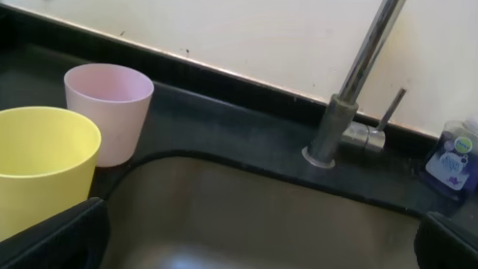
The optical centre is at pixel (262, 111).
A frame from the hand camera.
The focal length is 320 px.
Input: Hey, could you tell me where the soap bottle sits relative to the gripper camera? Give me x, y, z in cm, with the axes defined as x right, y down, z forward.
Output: 26.9, 5.5, 42.2
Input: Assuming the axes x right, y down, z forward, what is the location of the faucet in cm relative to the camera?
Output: 12.3, -5.8, 35.8
